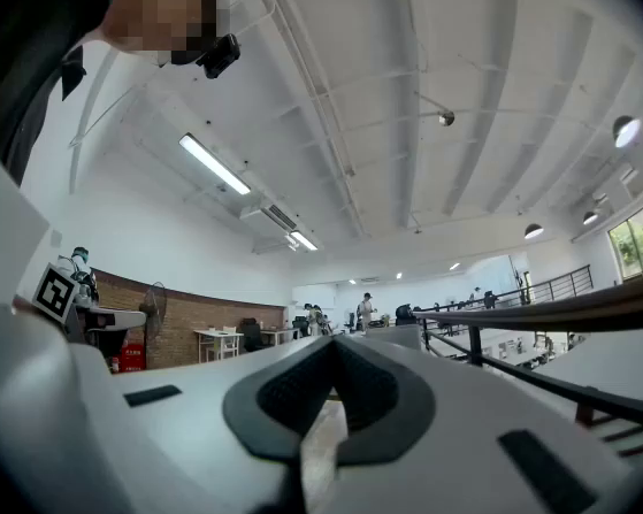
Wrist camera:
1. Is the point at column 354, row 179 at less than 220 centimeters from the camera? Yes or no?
no
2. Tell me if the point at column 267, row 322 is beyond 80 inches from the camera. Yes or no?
yes
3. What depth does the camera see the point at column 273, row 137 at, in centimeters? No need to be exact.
215
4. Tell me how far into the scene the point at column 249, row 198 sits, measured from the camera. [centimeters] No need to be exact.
303
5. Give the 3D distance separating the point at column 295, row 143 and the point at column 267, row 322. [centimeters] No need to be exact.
432
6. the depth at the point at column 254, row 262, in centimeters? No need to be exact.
436
